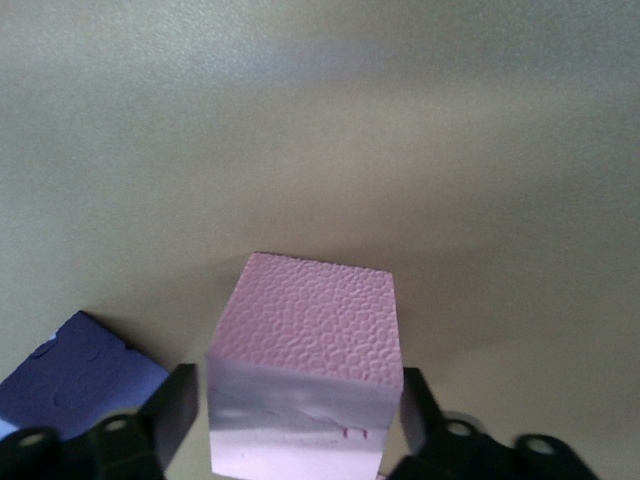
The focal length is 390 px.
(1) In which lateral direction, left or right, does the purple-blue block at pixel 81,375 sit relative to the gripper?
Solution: left
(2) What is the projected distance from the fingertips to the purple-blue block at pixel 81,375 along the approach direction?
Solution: 1.4 centimetres
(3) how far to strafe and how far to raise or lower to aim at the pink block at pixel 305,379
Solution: right 0.5 centimetres, then up 2.6 centimetres
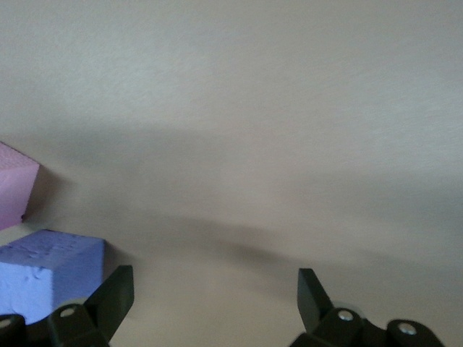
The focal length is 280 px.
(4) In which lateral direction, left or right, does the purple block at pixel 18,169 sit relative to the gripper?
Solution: left
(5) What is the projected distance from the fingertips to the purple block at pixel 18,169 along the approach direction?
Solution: 7.0 centimetres
